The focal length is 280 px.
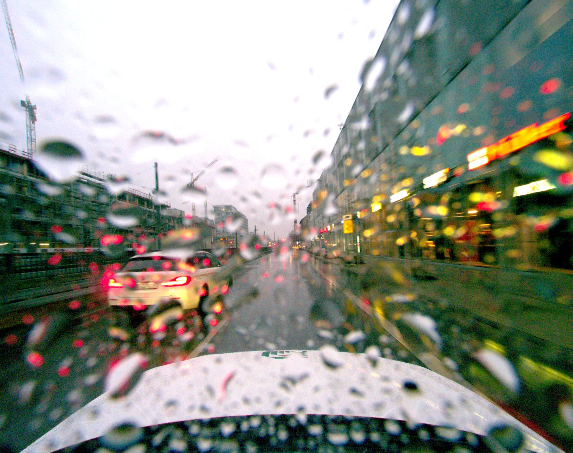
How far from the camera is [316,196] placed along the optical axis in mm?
19930

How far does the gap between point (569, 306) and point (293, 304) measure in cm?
575

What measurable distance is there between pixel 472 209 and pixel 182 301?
20869 millimetres

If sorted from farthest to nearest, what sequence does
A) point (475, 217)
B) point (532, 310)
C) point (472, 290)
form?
point (475, 217) → point (472, 290) → point (532, 310)

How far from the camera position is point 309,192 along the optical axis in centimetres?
1967

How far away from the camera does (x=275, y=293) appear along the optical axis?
9.00 meters

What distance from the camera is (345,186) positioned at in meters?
40.2

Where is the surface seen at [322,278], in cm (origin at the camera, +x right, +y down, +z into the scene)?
(246, 368, 1952)

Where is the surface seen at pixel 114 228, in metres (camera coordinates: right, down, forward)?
(-2.99, 0.05, 4.75)

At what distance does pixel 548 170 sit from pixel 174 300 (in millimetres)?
16527

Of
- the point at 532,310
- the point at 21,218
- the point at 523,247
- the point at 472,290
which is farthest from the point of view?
the point at 21,218

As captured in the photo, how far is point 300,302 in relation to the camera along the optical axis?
7.36m

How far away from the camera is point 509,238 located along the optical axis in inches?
247

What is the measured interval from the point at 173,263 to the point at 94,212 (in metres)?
78.5

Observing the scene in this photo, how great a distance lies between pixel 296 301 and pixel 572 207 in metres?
8.39

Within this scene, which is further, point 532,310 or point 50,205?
point 50,205

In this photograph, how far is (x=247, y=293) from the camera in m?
8.81

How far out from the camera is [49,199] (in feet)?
183

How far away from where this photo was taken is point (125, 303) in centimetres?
466

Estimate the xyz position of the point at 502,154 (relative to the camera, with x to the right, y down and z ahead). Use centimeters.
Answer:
(474, -155, 637)

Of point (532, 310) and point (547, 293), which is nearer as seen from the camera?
point (532, 310)

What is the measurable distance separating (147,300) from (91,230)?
253 feet

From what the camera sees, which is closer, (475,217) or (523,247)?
(475,217)
